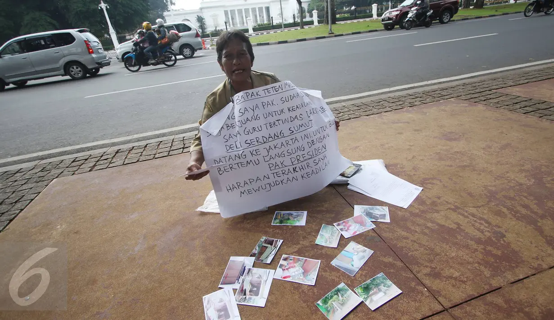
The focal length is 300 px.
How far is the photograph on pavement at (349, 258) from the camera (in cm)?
161.7
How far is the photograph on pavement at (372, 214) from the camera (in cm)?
196.2
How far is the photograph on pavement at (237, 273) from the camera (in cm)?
162.3
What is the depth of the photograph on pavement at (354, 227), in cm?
185.7
